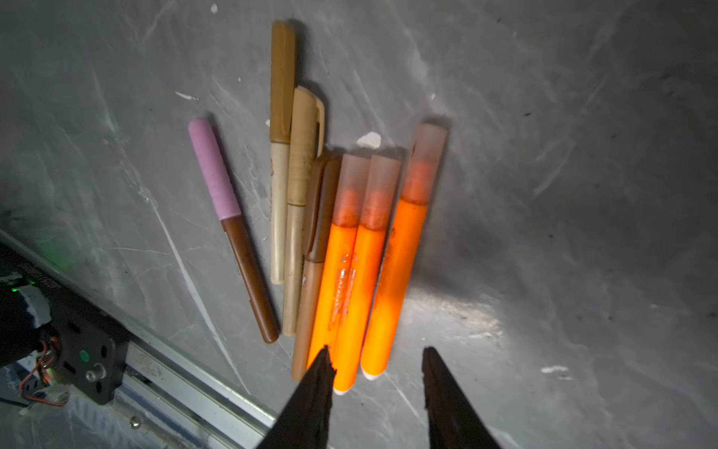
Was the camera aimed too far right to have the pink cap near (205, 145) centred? Yes.
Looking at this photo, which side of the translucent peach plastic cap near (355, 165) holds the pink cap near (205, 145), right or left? Left.
